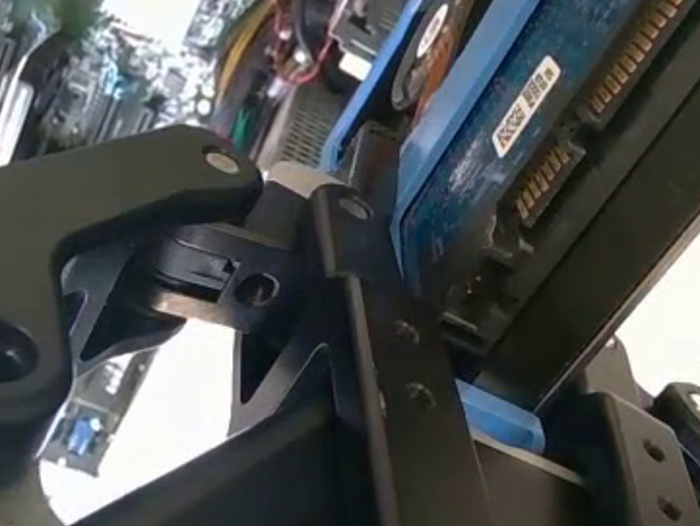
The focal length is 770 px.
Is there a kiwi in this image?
No
